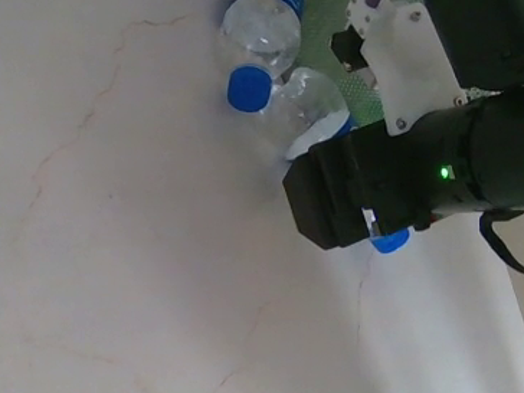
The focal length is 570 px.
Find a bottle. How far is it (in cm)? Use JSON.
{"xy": [261, 28], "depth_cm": 40.4}
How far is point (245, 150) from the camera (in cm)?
41.2
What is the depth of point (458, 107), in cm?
28.3
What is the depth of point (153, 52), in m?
0.38
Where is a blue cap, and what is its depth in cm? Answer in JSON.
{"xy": [251, 82], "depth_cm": 39.0}
